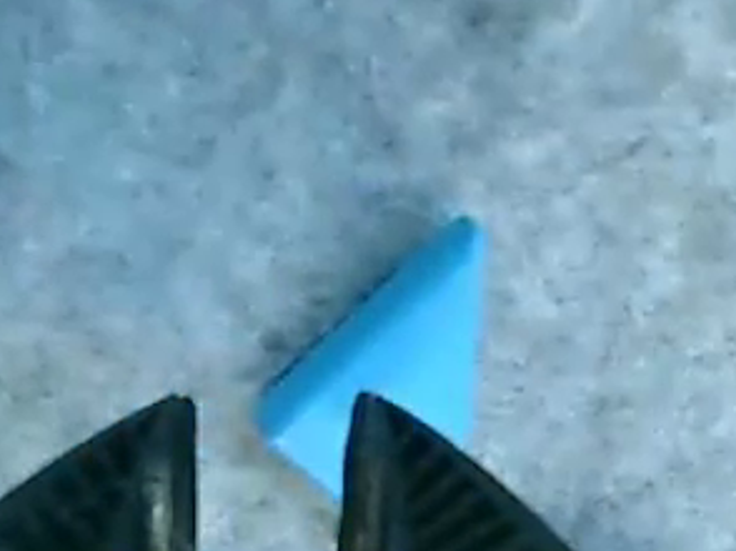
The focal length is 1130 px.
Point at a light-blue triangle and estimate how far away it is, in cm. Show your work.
Location: (391, 349)
Edges: (350, 310), (469, 438)
Span in the image = √((469 − 350)² + (438 − 310)²) = 175 px
Actual span ≈ 2.1 cm
Depth = focal length × actual span ÷ span in the image = 1130 × 2.1 ÷ 175 = 13.6 cm
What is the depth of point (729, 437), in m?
0.151
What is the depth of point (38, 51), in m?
0.120
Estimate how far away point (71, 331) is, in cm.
12.9
